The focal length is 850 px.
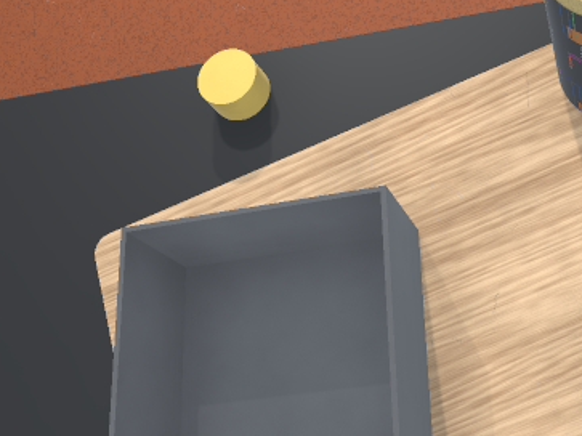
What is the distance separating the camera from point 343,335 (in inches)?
18.40

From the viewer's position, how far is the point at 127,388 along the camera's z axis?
1.458ft

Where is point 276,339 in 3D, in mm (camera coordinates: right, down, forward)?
(-7, 68, 482)

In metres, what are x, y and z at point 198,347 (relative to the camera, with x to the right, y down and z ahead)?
(-0.051, 0.073, 0.499)

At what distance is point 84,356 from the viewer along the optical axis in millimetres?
530

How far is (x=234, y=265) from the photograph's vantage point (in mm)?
509

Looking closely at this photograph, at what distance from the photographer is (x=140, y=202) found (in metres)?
0.55

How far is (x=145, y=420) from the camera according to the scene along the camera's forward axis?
0.45 meters

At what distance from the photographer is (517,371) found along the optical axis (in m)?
0.43

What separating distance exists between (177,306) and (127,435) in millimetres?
88

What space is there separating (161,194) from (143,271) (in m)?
0.09

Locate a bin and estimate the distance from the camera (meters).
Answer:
(270, 367), 0.478 meters

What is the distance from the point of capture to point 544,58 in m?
0.48

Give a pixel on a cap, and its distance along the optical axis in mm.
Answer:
(233, 84), 533 mm
